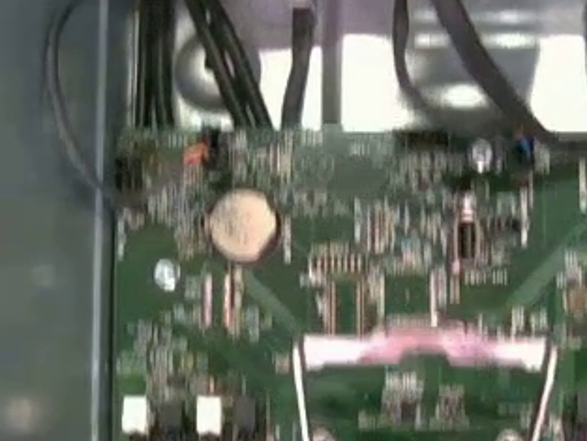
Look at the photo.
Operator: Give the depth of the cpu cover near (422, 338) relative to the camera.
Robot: Maybe 217 millimeters.
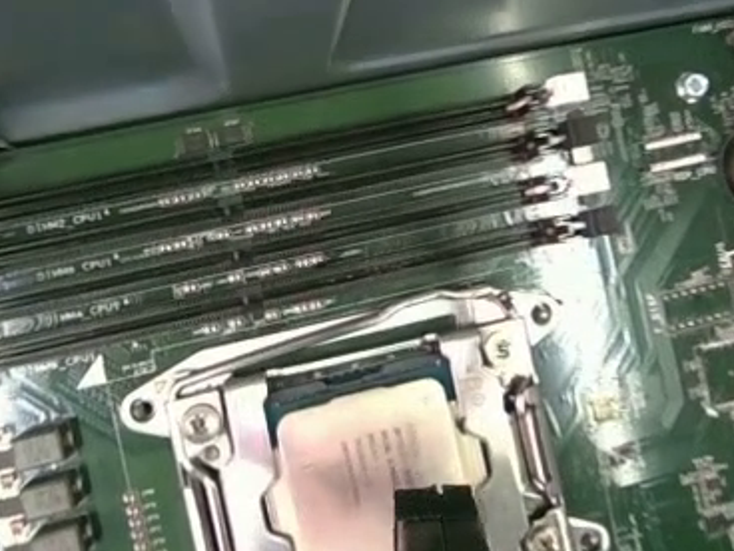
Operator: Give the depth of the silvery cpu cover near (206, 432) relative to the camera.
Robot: Maybe 176 millimeters.
